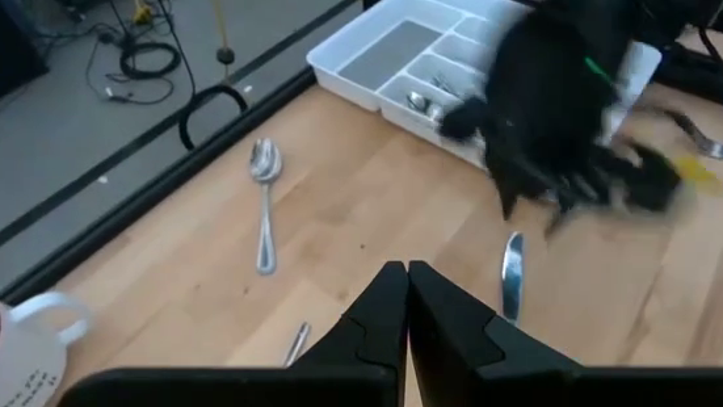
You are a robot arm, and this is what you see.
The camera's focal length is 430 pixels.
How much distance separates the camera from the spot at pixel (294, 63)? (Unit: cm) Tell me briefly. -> The depth at the spot at pixel (294, 63) is 205.7 centimeters.
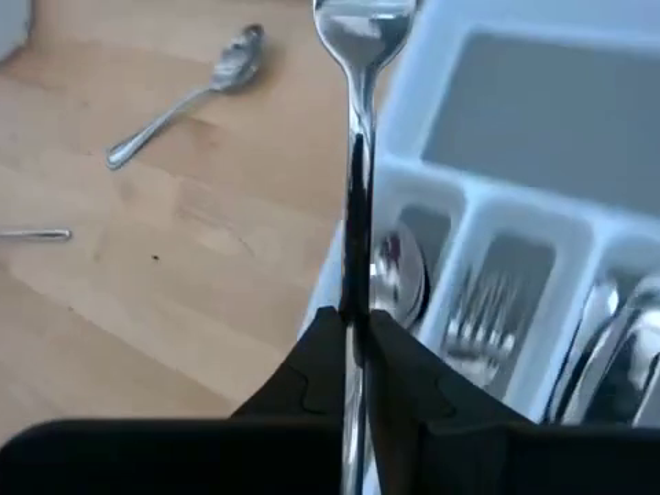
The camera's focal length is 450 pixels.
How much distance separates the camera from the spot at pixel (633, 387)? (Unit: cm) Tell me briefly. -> The depth at the spot at pixel (633, 387) is 20.6 centimeters.
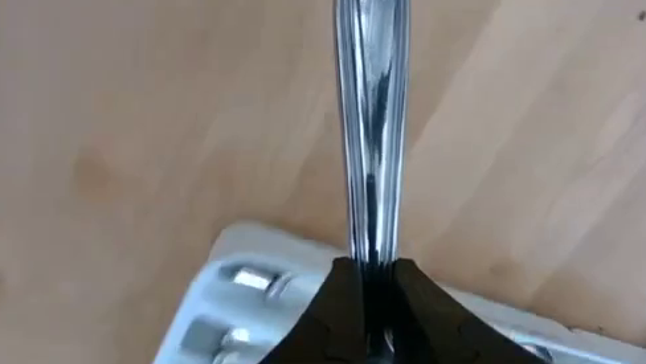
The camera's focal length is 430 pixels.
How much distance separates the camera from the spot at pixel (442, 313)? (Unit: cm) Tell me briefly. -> The depth at the spot at pixel (442, 313) is 7.5 centimeters.
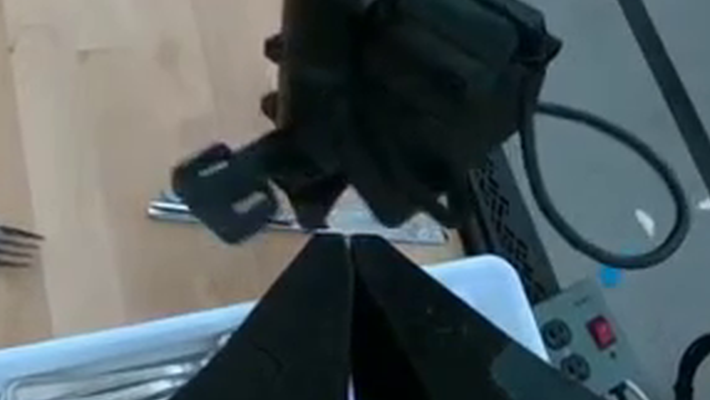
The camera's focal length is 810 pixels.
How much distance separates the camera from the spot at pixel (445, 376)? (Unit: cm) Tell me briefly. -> The depth at the spot at pixel (445, 376) is 7.1 centimeters.
